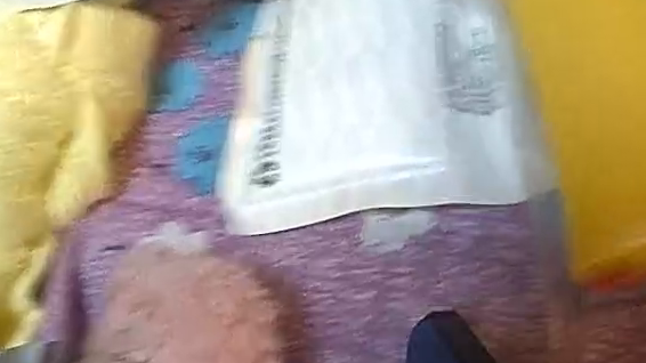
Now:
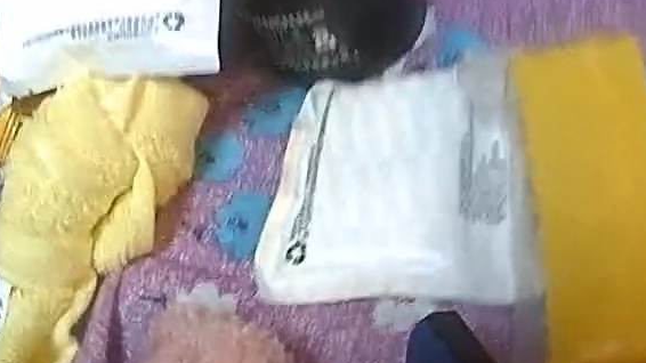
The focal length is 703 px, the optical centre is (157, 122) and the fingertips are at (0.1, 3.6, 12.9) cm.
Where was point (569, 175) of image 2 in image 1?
[566, 49]
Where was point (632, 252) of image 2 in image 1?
out of view
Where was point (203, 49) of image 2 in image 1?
out of view
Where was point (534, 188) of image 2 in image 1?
[528, 70]
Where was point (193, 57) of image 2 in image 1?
out of view
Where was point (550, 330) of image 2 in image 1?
[568, 229]
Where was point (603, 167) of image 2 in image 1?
[603, 34]
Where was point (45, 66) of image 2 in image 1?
out of view
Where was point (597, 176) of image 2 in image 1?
[598, 45]
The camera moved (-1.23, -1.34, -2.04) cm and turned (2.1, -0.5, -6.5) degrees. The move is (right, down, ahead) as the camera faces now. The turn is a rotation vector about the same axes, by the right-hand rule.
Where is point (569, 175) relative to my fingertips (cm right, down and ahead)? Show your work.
In image 1: (566, 49)
Lens distortion: too large to triangulate
Depth ~ 13.0 cm
Right of the camera ~ 8.7 cm
Down from the camera ~ 1.1 cm
Offset = (right, down, depth) - fingertips = (8.7, 1.1, 13.0) - (0.1, 3.6, 12.9) = (8.6, -2.5, 0.1) cm
Between the fingers? no
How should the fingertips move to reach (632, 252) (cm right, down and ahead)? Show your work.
In image 1: out of view, so can't triangulate
Depth ~ 11.1 cm
Right of the camera ~ 9.2 cm
Down from the camera ~ 2.5 cm
Offset = (right, down, depth) - fingertips = (9.2, 2.5, 11.1) - (0.1, 3.6, 12.9) = (9.1, -1.1, -1.8) cm
Between the fingers? no
